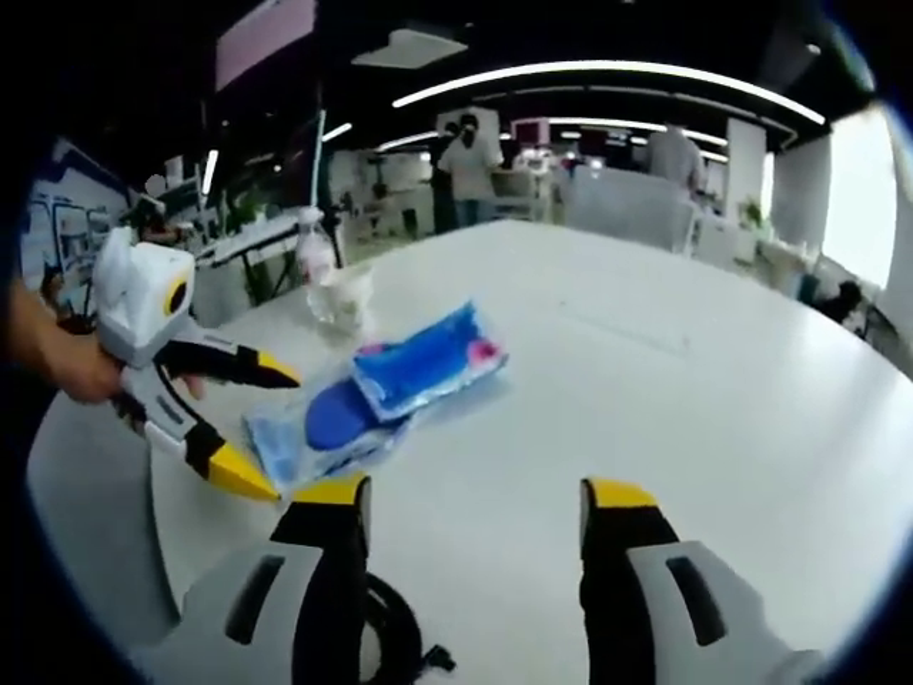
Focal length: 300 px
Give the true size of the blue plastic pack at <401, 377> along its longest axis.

0.4 ft

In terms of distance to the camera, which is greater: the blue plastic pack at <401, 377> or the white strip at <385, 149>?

the white strip

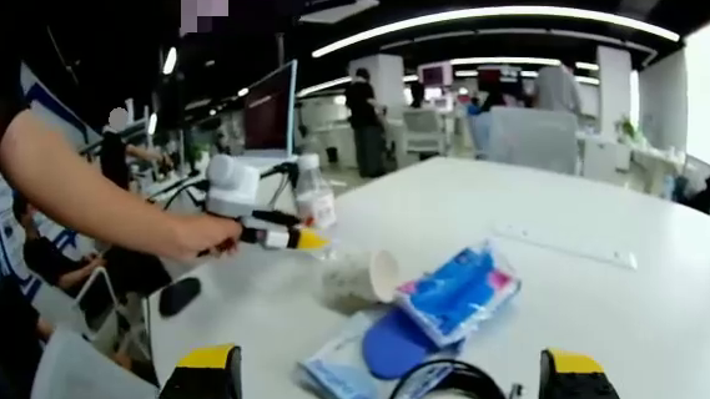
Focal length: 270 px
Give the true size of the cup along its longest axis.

0.3 ft

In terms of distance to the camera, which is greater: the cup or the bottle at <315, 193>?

the bottle

